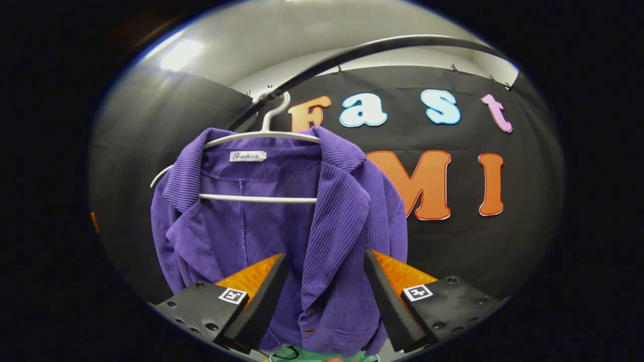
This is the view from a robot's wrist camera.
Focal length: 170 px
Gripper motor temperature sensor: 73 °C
I want the one farther from the camera, pixel column 211, row 267 or pixel column 291, row 124.
=> pixel column 291, row 124
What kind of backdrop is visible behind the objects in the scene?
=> A black fabric backdrop
How much farther from the viewer is pixel column 321, row 209 than pixel column 383, row 284 in m? Digits only.
=> 0.099
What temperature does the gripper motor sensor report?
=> The gripper motor sensor reports a temperature of 73 °C.
What's the distance from my viewpoint to the jacket at pixel column 282, row 226 in m? Digits only.
=> 0.230
Which of pixel column 348, row 264 and pixel column 267, row 212 is at the front, depth-wise?
=> pixel column 348, row 264
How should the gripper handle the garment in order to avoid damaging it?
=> Grasp the fabric gently and avoid pulling sharply
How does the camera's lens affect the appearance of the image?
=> The wide-angle lens produces a curved, distorted view surrounded by a black border.
